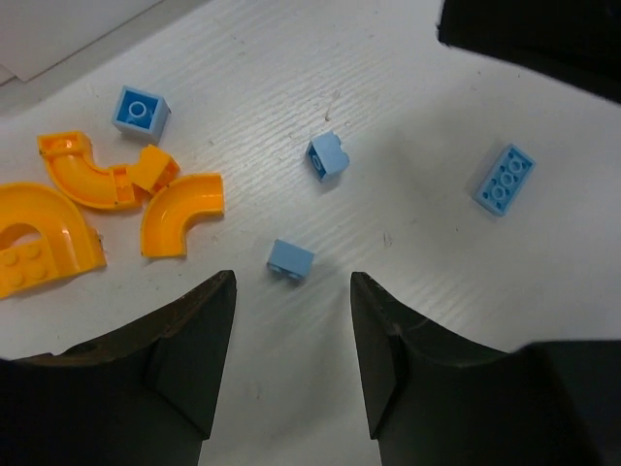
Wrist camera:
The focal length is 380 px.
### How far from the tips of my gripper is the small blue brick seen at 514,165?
11.8 centimetres.

